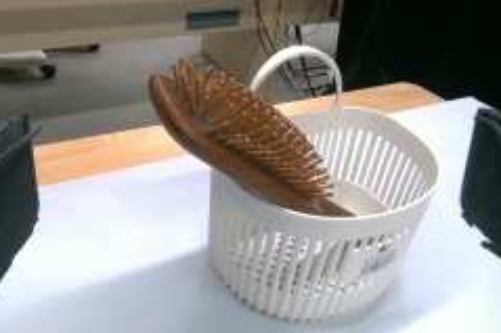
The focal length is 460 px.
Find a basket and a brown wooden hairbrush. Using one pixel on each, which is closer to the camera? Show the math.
Basket: pixel (307, 267), depth ≈ 27.6 cm
Brown wooden hairbrush: pixel (221, 120), depth ≈ 23.4 cm
Compare the depths: 23.4 < 27.6
Answer: brown wooden hairbrush
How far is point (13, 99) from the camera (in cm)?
171.7
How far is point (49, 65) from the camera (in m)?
1.89
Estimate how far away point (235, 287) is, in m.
0.31
